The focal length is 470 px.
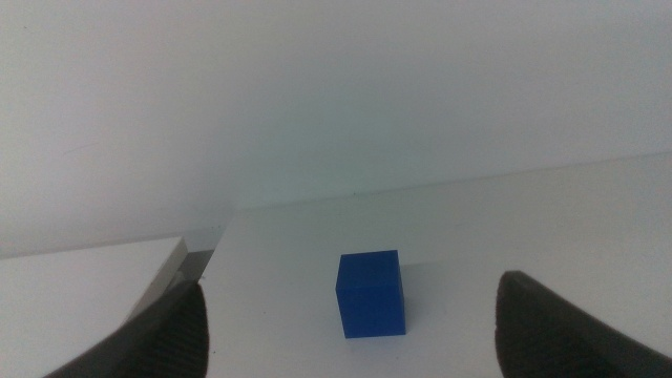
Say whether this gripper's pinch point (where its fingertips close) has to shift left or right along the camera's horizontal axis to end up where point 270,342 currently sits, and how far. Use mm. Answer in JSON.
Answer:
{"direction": "left", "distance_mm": 60}

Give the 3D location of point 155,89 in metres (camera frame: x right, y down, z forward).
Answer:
(-0.225, -0.125, 0.598)

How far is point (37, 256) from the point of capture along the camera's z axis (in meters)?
0.64

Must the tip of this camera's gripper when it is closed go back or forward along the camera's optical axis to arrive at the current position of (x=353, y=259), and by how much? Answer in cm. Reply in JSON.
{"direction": "forward", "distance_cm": 29.0}

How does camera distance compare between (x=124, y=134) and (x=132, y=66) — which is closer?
(x=132, y=66)

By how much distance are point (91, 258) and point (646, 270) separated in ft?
2.01

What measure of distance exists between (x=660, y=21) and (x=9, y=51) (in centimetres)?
76.9

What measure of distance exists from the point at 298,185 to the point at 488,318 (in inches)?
13.02

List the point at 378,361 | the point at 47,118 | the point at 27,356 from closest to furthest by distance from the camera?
the point at 378,361
the point at 27,356
the point at 47,118

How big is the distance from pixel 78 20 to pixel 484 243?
0.53 m

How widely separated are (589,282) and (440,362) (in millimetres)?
155

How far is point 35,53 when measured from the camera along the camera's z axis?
0.58m

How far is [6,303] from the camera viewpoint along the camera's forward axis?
0.54m

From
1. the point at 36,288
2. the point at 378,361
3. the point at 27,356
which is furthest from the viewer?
the point at 36,288

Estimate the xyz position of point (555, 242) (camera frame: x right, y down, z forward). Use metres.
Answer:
(0.217, 0.052, 0.471)

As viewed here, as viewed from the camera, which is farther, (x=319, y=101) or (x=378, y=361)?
(x=319, y=101)

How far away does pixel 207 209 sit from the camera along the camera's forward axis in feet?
2.20

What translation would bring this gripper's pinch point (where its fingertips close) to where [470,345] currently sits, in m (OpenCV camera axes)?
(0.100, 0.089, 0.246)

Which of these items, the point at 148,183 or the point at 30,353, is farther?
the point at 148,183

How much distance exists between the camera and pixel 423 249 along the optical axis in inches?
19.66

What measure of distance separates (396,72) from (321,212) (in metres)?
0.20

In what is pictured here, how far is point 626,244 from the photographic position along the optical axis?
17.62 inches

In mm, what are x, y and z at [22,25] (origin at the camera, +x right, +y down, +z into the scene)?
(-374, -196, 569)

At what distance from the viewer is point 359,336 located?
0.39 metres

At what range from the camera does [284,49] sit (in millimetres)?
568

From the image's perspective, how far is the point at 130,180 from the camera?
0.66 metres

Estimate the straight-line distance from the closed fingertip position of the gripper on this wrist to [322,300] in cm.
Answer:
33.8
